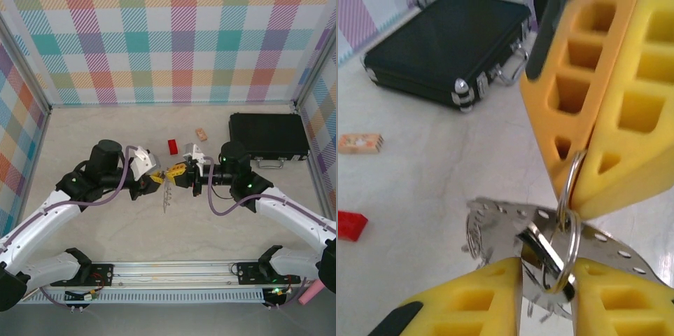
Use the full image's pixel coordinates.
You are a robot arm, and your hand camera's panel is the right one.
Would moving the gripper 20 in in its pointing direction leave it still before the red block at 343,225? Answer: no
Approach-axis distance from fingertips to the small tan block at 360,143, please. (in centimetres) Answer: about 32.9 cm
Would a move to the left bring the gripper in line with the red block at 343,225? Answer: yes
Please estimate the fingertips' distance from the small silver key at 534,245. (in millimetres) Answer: about 18 mm
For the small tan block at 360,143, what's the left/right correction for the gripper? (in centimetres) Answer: left 28.3 cm
